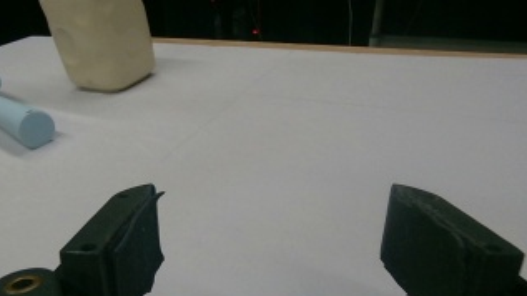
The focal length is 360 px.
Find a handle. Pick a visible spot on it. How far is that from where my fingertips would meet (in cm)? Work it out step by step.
Where the fingertips would meet: pixel (270, 220), depth ≈ 11.2 cm
Handle: pixel (24, 120), depth ≈ 27.8 cm
Forward = object depth - fingertip depth = 27.8 - 11.2 = 16.6 cm
Right of the fingertips ≈ -17.8 cm
Down from the fingertips ≈ -6.7 cm
Total distance = sqrt(forward^2 + right^2 + down^2) = sqrt(16.6^2 + (-17.8)^2 + (-6.7)^2) = 25.2 cm
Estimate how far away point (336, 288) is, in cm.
16.4
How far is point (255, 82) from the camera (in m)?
0.377
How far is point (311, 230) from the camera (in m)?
0.195
